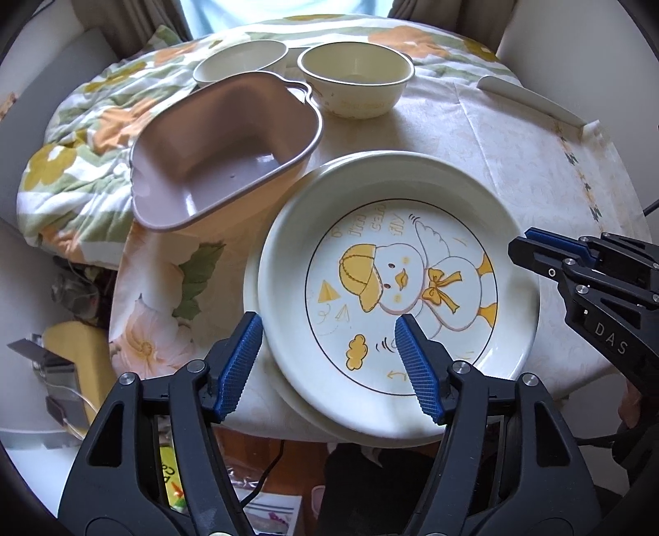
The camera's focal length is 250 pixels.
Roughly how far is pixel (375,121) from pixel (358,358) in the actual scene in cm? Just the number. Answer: 21.1
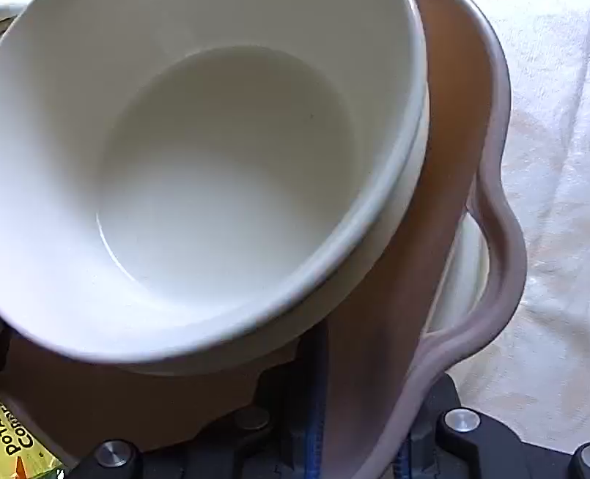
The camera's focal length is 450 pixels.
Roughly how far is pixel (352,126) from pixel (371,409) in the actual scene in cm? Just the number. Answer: 6.3
